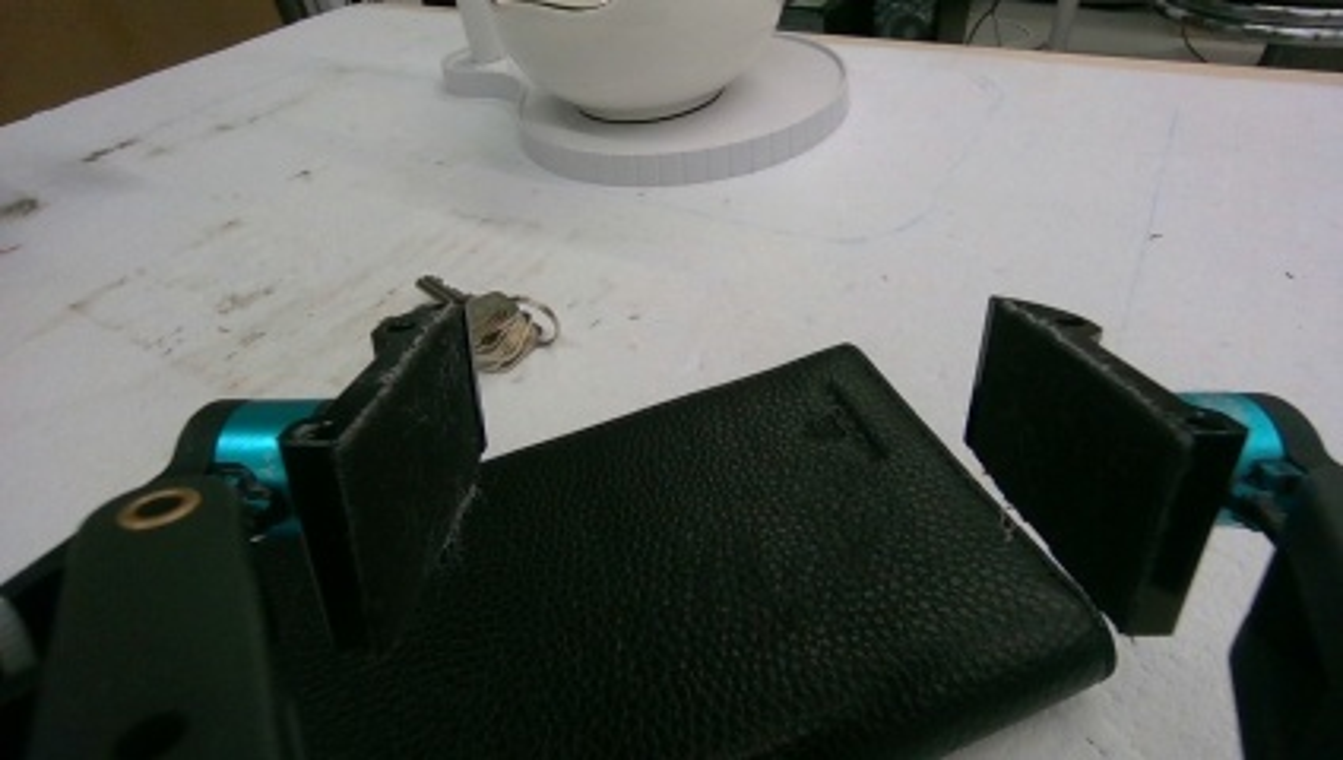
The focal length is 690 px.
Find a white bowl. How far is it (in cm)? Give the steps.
Position in the image: (635, 58)
Endpoints: (514, 60), (755, 60)
Size in the image = 755 − 514 = 241 px
Actual size ≈ 10.7 cm
Depth = focal length × actual size ÷ size in the image = 690 × 10.7 ÷ 241 = 30.6 cm
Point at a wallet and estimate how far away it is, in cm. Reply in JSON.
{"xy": [739, 581], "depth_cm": 13.5}
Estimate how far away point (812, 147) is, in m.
0.31
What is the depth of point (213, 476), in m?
0.08
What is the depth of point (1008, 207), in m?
0.25
